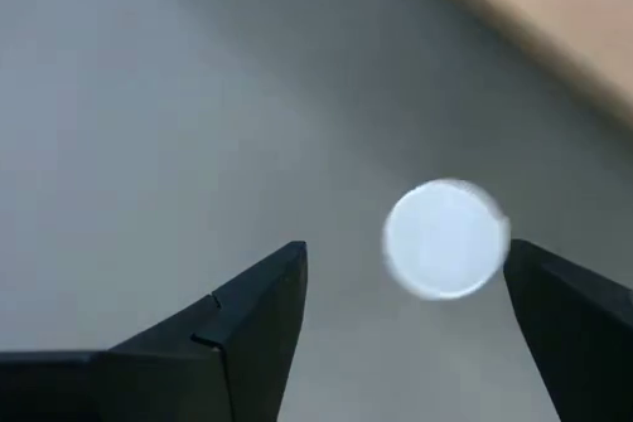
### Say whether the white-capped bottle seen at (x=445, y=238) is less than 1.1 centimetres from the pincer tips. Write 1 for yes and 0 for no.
0

